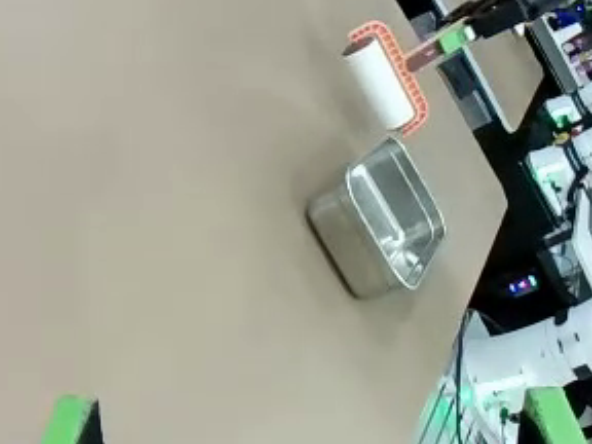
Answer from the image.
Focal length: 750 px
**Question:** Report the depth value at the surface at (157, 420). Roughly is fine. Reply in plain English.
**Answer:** In camera coordinates, the surface at (157, 420) has a depth of 44 cm.

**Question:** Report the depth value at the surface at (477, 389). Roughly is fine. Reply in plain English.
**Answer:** In camera coordinates, the surface at (477, 389) has a depth of 115 cm.

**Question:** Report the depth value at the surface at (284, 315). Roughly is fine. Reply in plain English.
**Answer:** In camera coordinates, the surface at (284, 315) has a depth of 59 cm.

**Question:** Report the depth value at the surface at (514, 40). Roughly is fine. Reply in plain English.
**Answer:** In camera coordinates, the surface at (514, 40) has a depth of 287 cm.

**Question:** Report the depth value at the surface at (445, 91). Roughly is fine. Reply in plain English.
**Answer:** In camera coordinates, the surface at (445, 91) has a depth of 123 cm.

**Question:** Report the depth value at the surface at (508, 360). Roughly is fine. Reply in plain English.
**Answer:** In camera coordinates, the surface at (508, 360) has a depth of 115 cm.

